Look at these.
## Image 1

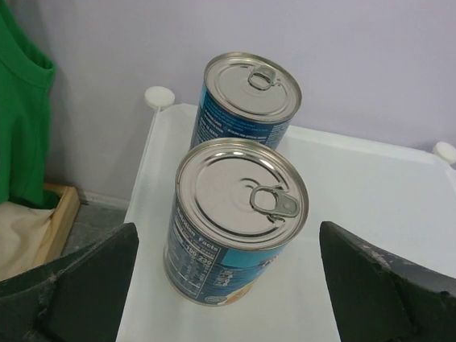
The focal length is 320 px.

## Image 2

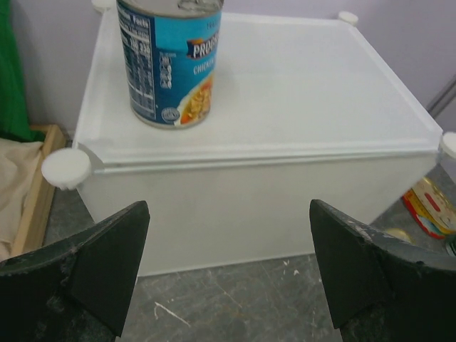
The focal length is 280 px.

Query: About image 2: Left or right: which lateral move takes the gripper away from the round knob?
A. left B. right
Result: B. right
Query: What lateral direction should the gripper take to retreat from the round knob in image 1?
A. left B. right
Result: A. left
